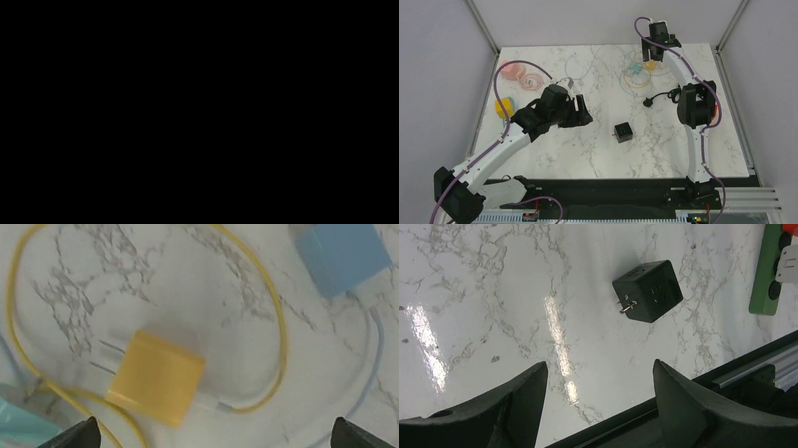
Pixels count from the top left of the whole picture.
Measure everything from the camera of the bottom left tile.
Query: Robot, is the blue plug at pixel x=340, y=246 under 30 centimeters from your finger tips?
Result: yes
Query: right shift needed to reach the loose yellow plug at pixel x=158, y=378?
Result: no
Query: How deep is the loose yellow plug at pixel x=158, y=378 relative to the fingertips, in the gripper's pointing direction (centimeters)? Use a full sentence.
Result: The forward distance from the fingertips along the tool axis to the loose yellow plug at pixel x=158, y=378 is 6 centimeters.
